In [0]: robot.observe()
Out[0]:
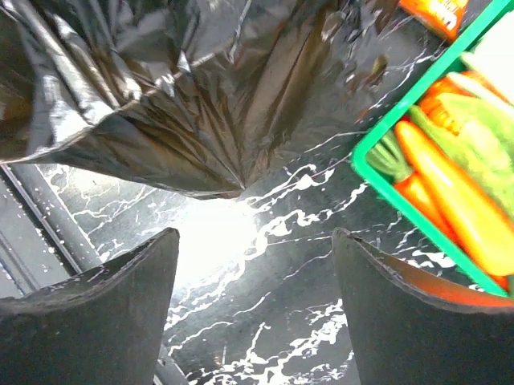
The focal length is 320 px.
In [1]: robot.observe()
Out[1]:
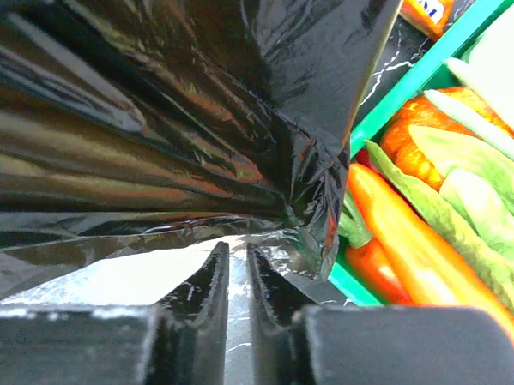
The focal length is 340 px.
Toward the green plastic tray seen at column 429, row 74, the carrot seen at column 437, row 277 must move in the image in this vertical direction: up.
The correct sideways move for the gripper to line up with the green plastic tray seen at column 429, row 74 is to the right.
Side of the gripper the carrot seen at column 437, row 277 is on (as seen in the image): right
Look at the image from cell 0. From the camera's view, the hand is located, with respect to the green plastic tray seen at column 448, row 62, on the left.
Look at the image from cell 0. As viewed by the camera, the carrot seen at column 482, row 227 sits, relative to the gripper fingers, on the right.
